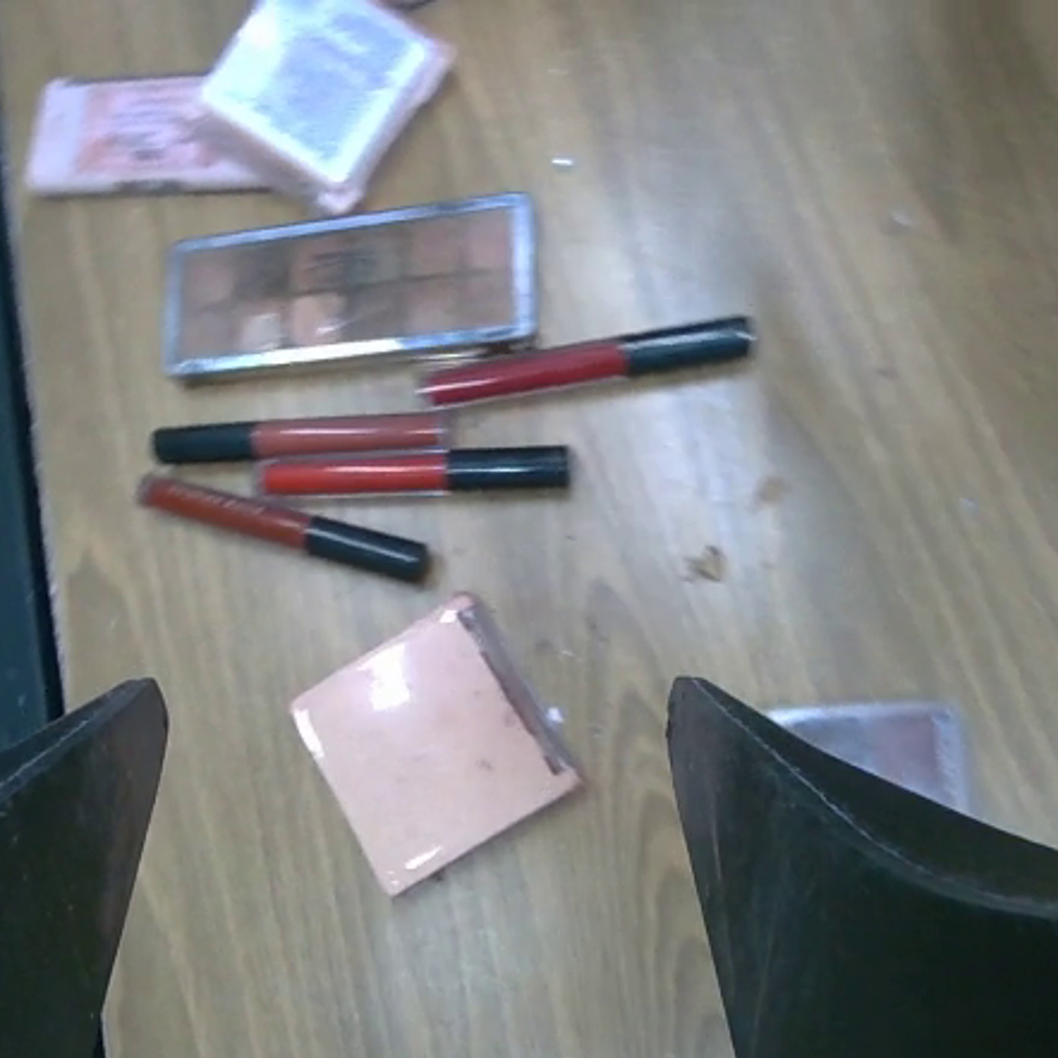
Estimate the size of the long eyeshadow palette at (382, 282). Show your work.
Actual size ≈ 13.0 cm
Edges: (167, 301), (535, 269)
Apparent size = √((535 - 167)² + (301 - 269)²) = 369 px
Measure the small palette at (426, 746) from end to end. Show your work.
Actual size ≈ 6.6 cm
Edges: (337, 798), (528, 688)
Apparent size = √((528 - 337)² + (798 - 688)²) = 220 px
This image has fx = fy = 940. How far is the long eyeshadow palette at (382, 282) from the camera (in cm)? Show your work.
Distance = focal length × actual size / apparent size = 940 × 13.0 / 369 = 33.1 cm
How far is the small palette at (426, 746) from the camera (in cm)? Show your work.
Distance = focal length × actual size / apparent size = 940 × 6.6 / 220 = 28.2 cm
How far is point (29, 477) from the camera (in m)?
0.34
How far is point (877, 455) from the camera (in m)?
0.27
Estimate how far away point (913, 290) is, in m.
0.28
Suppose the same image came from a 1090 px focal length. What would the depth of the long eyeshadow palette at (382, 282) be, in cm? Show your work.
Distance = focal length × actual size / apparent size = 1090 × 13.0 / 369 = 38.4 cm
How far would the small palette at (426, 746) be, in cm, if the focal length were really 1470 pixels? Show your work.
Distance = focal length × actual size / apparent size = 1470 × 6.6 / 220 = 44.1 cm
